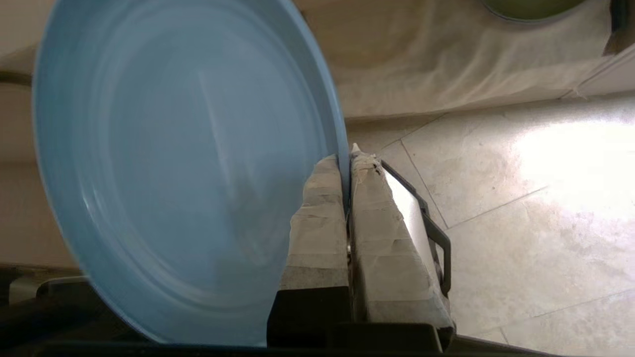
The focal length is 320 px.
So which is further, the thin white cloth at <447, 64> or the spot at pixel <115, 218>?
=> The thin white cloth at <447, 64>.
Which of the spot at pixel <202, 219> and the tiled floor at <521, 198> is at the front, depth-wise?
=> The spot at pixel <202, 219>.
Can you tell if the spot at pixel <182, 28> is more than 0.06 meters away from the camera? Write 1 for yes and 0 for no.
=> 1
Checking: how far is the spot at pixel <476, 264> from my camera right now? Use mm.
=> About 981 millimeters.
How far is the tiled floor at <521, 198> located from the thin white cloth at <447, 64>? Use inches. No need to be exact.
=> About 22 inches.
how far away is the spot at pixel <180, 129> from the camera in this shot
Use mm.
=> About 179 millimeters.
